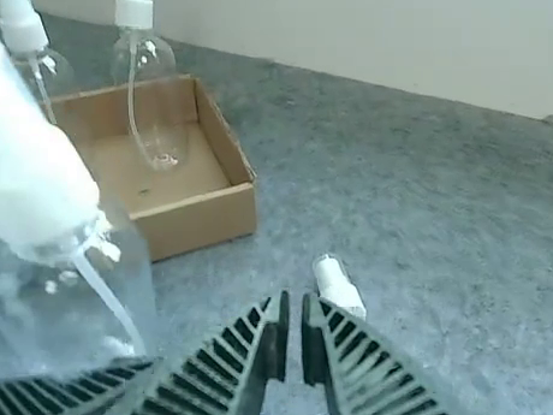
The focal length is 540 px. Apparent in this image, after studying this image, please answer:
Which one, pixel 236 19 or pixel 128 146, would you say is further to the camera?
pixel 236 19

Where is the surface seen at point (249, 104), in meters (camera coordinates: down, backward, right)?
(-0.091, -0.478, -0.023)

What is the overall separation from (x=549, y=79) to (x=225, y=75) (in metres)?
0.29

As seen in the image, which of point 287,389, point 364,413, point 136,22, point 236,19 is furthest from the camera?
point 236,19

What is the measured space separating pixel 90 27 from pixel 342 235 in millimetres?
406

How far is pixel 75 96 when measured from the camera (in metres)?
0.38

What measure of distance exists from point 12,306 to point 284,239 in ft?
0.70

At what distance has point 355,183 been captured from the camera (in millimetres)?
392

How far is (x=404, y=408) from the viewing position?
8.9 cm

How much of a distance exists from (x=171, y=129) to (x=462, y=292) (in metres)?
0.23

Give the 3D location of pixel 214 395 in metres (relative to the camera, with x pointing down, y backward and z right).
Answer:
(0.032, -0.096, -0.011)

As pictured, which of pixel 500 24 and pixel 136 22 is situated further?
pixel 500 24

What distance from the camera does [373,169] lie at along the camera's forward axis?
1.324 ft

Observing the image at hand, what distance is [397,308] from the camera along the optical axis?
1.005 ft

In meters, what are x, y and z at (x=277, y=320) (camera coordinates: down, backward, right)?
(0.025, -0.120, 0.000)

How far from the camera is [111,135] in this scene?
1.442 feet

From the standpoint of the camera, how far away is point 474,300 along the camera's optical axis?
0.31 m

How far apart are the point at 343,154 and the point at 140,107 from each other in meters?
0.15

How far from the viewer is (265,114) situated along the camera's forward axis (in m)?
0.46

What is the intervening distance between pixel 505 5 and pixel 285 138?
7.91 inches

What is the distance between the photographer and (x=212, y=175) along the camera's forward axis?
0.40 metres

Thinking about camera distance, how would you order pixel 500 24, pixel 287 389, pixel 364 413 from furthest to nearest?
pixel 500 24, pixel 287 389, pixel 364 413

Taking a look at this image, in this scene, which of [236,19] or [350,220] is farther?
[236,19]
